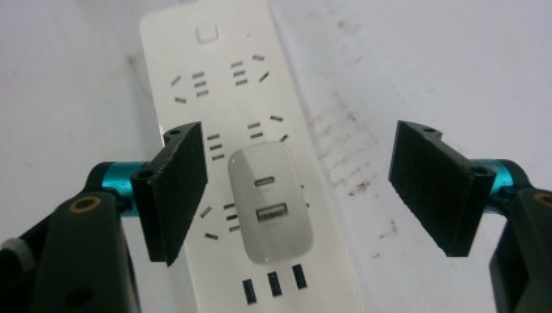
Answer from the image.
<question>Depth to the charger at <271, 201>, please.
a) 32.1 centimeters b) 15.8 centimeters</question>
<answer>b)</answer>
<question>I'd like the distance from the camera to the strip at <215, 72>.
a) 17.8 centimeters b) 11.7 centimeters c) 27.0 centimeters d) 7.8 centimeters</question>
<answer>a)</answer>
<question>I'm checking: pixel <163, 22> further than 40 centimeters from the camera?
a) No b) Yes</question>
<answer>a)</answer>
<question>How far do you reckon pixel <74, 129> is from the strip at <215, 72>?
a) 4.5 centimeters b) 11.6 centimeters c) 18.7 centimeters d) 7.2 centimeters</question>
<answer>b)</answer>
